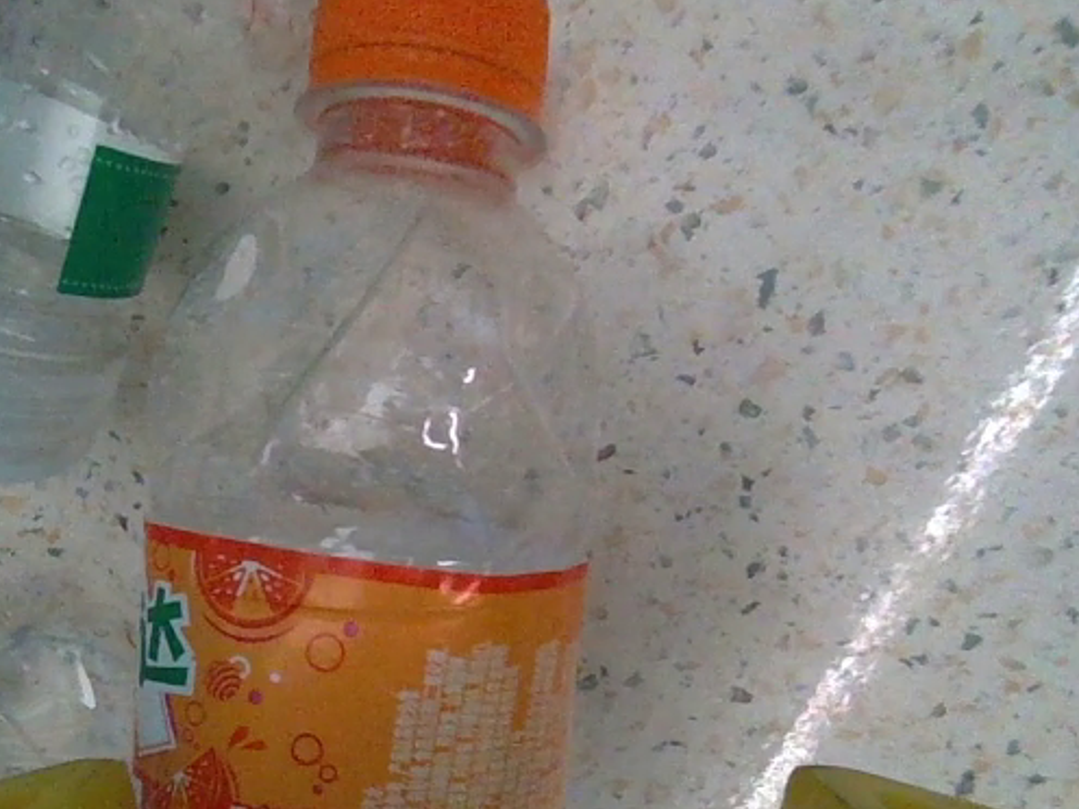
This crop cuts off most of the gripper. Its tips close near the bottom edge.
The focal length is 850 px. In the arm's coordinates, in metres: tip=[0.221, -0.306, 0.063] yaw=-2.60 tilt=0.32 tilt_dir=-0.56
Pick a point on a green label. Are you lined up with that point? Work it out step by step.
Green label: pixel (118, 222)
Going straight down, the gripper lands at: (455, 805)
Gap right in the picture ≈ -0.046 m
Gap up in the picture ≈ 0.066 m
Picture right, in the arm's axes = (cos(yaw), sin(yaw)) = (cos(-2.60), sin(-2.60)) = (-0.857, -0.516)
Picture up, in the arm's axes = (-sin(yaw), cos(yaw)) = (0.516, -0.857)
Move = gap right * picture right + gap up * picture up = -0.046 * (-0.857, -0.516) + 0.066 * (0.516, -0.857) = (0.073, -0.033) m
New position = tip + move = (0.221, -0.306) + (0.073, -0.033) = (0.294, -0.339) m
Length of the move = sqrt(0.073^2 + (-0.033)^2) = 0.080 m
Lined up (within 0.02 m)? 0.080 >= 0.02, so no
